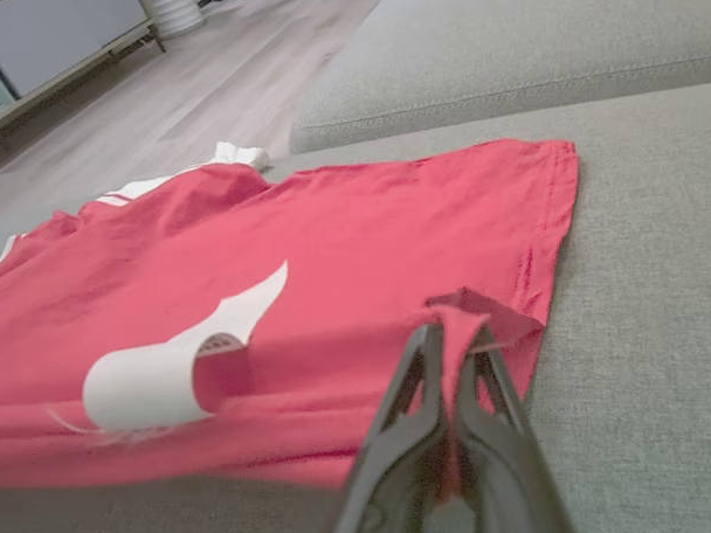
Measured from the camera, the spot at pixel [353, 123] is 63.4 cm away.
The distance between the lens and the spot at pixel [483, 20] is 65.6 cm.
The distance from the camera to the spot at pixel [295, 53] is 232.6 cm.
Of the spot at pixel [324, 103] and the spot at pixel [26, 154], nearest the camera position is the spot at pixel [324, 103].
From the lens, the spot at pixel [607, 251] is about 25.6 cm away.
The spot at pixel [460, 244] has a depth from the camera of 27.5 cm.
